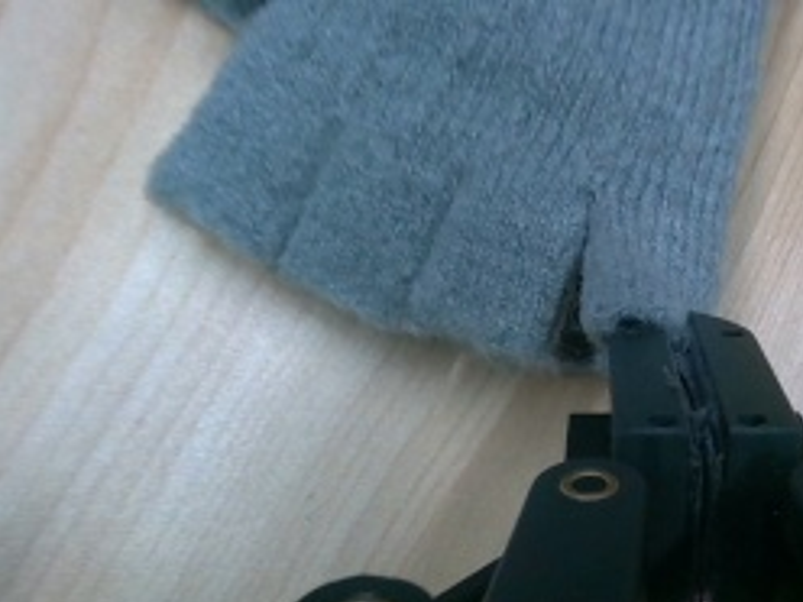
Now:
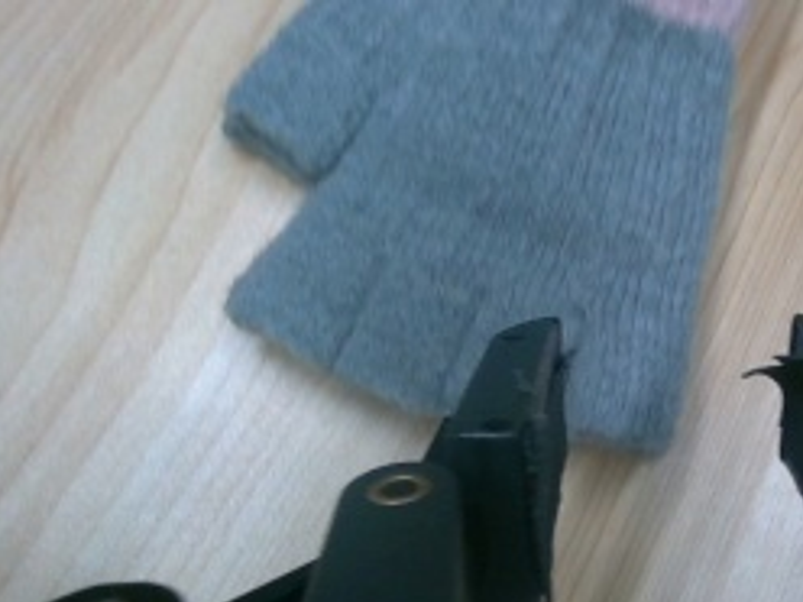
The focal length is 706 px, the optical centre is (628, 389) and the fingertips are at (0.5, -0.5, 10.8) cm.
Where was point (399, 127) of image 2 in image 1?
out of view
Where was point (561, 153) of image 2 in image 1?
[572, 1]
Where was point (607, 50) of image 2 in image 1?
out of view
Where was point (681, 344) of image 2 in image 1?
[712, 254]
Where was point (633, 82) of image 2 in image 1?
out of view
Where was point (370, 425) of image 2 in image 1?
[327, 337]
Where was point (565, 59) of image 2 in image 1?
out of view
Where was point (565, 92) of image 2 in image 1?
out of view
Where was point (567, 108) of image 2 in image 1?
out of view
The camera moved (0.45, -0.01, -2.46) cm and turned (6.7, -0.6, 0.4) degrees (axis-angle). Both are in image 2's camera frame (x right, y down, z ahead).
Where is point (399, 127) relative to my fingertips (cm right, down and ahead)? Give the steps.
Same point in image 1: out of view, so can't triangulate
Estimated depth ≈ 15.3 cm
Right of the camera = (x - centre x) * depth / focal length = (399 - 628) * 15.3 / 706 = -5.0 cm
Down from the camera = (y - centre y) * depth / focal length = (127 - 389) * 15.3 / 706 = -5.7 cm
From the fingertips = (right, down, depth) - fingertips = (-5.0, -5.7, 15.3) - (0.5, -0.5, 10.8) = (-5.5, -5.2, 4.5) cm
Would the fingertips close on that exact spot? no
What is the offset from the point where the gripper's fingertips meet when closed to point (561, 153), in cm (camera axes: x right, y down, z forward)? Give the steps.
Same point in image 1: (572, 1)
Lens distortion: small
With the camera's turn undone = (572, 1) rotated by (-6.7, 0.6, -0.4) degrees = (580, 103)
Shift in y = 103 - 153 = -50 px
Pixels from centre = 103 - 389 = -286 px
Depth = (focal length * move down - pixels from centre * move ahead) / shift = (706 * (-0.01) - (-286) * (-2.46)) / (-50) = (-7.06 - 703.56) / (-50) = -710.62 / (-50) = 14.2 cm
Right of the camera = (x - centre x) * depth / focal length = (561 - 628) * 14.2 / 706 = -1.3 cm
Down from the camera = (y - centre y) * depth / focal length = (153 - 389) * 14.2 / 706 = -4.7 cm
From the fingertips = (right, down, depth) - fingertips = (-1.3, -4.7, 14.2) - (0.5, -0.5, 10.8) = (-1.8, -4.2, 3.4) cm
Would the fingertips close on that exact spot? no
